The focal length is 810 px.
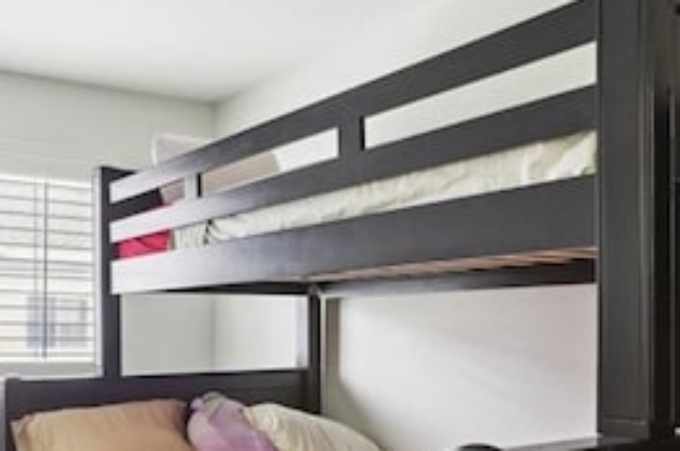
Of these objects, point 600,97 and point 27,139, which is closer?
point 600,97

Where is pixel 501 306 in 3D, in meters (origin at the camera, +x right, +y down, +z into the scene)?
(0.54, 0.30, 2.95)

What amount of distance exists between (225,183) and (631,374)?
1.87 meters

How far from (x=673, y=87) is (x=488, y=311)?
173cm

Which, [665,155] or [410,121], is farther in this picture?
[410,121]

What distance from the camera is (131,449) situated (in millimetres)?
2675

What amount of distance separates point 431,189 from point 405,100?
20 cm

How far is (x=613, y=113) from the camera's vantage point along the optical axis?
1.32 meters

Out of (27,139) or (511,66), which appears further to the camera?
(27,139)

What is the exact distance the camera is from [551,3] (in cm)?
294

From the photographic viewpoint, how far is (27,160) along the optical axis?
3747 millimetres

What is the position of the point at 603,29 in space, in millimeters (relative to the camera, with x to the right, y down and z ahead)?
(379, -283, 1363)

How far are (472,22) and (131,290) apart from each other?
62.3 inches

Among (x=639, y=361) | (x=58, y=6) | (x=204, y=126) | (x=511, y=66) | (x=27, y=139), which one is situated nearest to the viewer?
(x=639, y=361)

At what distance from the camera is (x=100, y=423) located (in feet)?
8.92

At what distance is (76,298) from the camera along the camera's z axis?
3.87m

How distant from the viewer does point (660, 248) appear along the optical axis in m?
1.27

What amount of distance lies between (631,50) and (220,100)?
131 inches

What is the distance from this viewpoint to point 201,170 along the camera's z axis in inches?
93.8

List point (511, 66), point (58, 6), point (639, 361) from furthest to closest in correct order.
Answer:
point (58, 6) → point (511, 66) → point (639, 361)

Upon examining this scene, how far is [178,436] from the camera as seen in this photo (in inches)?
113

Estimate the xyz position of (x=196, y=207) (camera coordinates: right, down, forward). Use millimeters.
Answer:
(-428, -51, 2361)

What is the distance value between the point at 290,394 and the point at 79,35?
1.78 m
